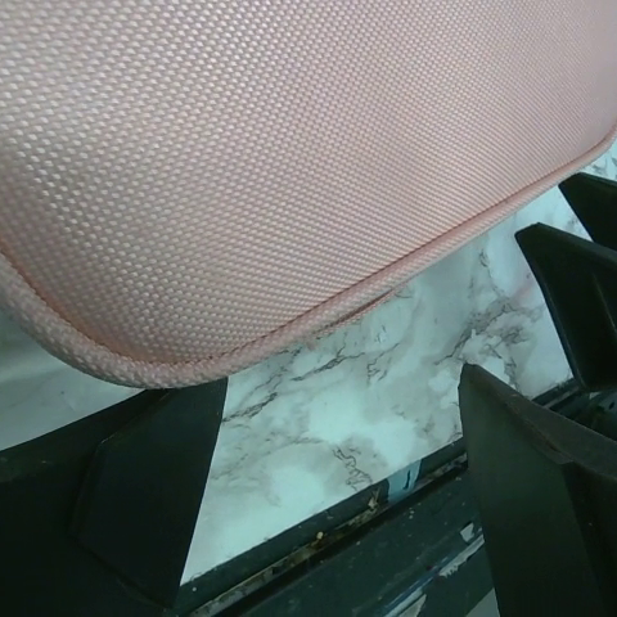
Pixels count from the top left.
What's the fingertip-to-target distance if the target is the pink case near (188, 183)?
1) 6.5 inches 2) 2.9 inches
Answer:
2
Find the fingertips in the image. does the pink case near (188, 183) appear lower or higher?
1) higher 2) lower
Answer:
1
